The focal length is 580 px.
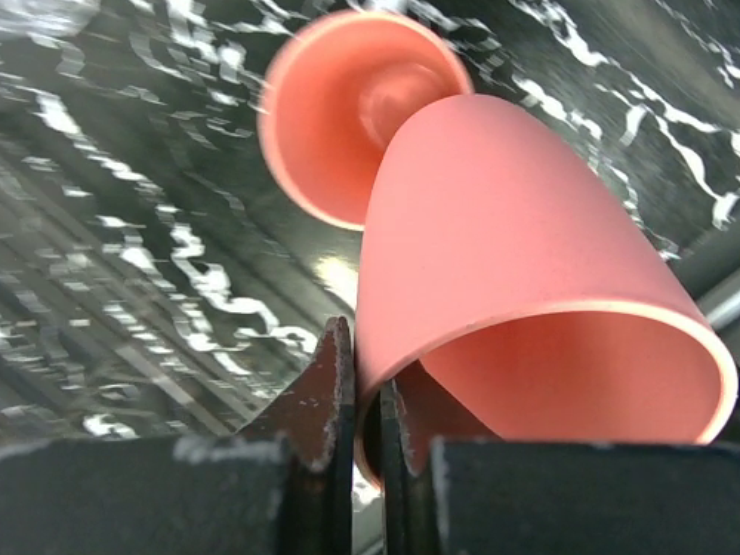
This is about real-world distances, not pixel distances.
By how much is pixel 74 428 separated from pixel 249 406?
0.530ft

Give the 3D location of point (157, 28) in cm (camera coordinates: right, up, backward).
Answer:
(-13.6, 15.9, -36.6)

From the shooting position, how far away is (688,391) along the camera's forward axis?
123 millimetres

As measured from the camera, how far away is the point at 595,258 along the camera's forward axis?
0.102 m

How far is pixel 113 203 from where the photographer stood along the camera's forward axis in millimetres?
412

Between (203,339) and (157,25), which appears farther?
(203,339)

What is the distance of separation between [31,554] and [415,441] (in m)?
0.052

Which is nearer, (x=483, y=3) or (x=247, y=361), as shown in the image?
(x=483, y=3)

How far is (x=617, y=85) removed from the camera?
325mm

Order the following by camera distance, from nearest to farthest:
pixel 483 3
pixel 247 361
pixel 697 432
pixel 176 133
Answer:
pixel 697 432 → pixel 483 3 → pixel 176 133 → pixel 247 361

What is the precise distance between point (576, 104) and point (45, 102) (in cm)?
35.2

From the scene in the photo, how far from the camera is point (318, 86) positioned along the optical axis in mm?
274

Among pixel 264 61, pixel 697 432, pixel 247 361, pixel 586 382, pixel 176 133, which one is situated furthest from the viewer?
pixel 247 361

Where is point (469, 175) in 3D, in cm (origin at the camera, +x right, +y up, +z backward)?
(2.2, 2.3, -13.0)

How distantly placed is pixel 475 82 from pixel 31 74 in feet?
0.988

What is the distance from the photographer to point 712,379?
11.4 cm

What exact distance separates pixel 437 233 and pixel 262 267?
30.0cm

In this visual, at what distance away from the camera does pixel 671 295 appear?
10.0cm

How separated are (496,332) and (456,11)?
23.1 centimetres

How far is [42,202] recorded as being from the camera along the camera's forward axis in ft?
1.387

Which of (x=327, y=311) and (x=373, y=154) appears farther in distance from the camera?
(x=327, y=311)

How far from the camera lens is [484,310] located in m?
0.095

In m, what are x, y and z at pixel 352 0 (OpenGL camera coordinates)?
(-0.010, 0.164, -0.339)
